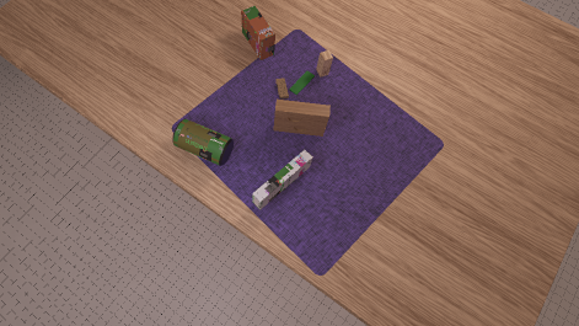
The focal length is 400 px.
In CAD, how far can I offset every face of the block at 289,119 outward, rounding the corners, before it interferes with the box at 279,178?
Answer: 6.6 cm.
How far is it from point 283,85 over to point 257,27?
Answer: 15.0 cm.
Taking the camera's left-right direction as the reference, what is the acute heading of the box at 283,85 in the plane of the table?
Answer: 79°.
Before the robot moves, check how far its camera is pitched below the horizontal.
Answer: 66°.
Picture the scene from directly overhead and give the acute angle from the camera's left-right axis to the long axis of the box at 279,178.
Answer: 44°.
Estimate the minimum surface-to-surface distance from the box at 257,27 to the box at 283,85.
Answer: 7.2 cm.
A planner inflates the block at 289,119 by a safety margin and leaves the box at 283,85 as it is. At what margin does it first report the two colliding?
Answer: 5.9 cm.
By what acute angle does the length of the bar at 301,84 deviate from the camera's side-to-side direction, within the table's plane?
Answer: 51°.
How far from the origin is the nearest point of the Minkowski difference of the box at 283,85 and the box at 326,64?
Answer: 8.7 cm.
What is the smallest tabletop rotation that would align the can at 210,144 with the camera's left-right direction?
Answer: 23°.
